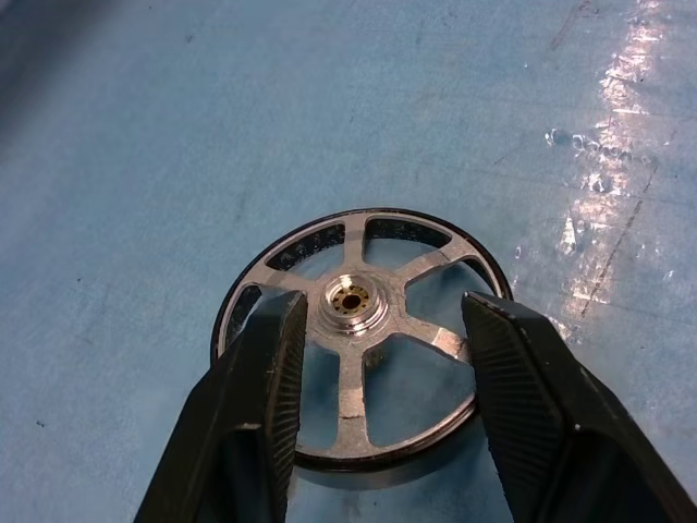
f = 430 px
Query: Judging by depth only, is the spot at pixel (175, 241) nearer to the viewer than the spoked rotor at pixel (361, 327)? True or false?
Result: False.
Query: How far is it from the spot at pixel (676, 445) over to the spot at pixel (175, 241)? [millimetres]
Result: About 182 mm.
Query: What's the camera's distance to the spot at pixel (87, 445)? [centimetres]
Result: About 15.2 cm.
